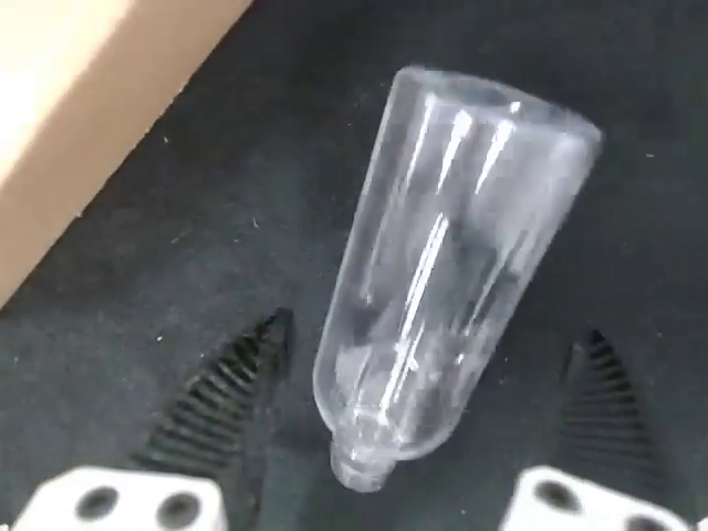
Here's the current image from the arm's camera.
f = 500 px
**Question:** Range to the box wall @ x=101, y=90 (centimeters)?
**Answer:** roughly 10.3 centimeters

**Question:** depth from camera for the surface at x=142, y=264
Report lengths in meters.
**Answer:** roughly 0.151 meters

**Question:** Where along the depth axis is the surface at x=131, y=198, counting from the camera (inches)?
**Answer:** roughly 5.7 inches

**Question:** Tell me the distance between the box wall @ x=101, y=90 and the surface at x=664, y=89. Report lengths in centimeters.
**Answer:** roughly 13.5 centimeters

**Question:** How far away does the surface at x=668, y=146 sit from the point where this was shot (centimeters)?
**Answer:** roughly 13.4 centimeters

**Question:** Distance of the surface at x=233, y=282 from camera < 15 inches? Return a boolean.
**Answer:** true

